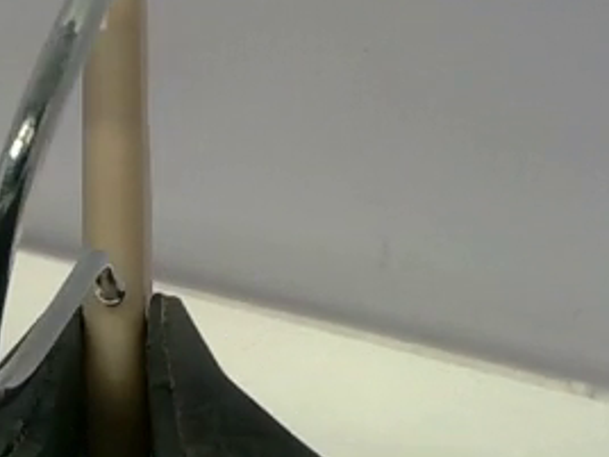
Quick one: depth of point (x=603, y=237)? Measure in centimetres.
about 42.2 centimetres
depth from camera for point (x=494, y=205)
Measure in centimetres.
about 42.6 centimetres
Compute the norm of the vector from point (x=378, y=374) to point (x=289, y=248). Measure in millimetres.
about 83 millimetres
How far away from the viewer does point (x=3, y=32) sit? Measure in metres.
about 0.427 metres
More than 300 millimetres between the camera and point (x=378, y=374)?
yes
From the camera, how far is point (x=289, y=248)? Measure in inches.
about 19.4 inches
